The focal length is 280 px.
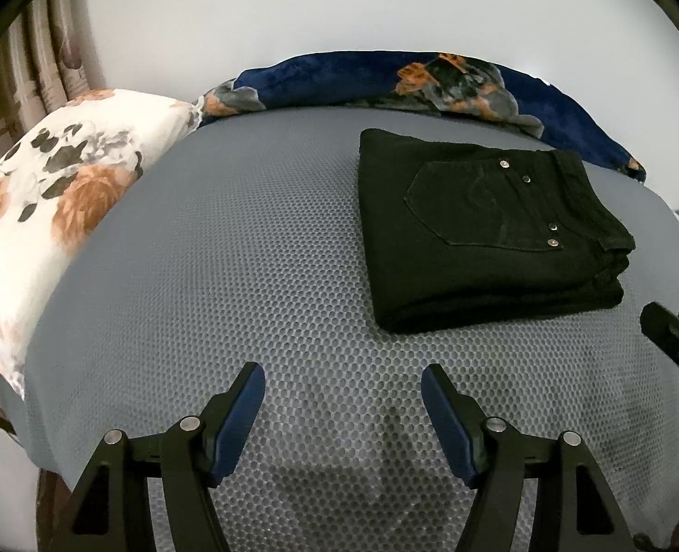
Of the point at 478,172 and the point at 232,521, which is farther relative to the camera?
the point at 478,172

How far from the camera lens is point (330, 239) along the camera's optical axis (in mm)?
244

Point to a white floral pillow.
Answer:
[50,211]

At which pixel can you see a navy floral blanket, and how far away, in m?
(423, 86), 0.401 m

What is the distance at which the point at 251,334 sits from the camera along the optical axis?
0.629 feet

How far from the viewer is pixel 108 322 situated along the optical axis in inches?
7.96

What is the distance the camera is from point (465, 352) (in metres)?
0.17

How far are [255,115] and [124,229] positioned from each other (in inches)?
13.25

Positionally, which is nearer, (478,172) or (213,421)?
(213,421)

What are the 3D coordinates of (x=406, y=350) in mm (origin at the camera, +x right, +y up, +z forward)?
(44, -49, 178)

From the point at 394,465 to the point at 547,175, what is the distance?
306 mm

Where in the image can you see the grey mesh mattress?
(230, 276)

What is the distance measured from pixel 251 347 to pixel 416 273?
4.78 inches

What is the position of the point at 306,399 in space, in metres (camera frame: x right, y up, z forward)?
(-0.020, -0.075, 0.162)

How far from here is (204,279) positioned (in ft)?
0.74

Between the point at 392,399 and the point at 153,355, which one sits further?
the point at 153,355

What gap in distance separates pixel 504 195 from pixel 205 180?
35.0 cm

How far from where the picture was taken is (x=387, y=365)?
17.2 cm

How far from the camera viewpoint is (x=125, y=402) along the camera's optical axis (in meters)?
0.16

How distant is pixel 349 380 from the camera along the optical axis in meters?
0.17
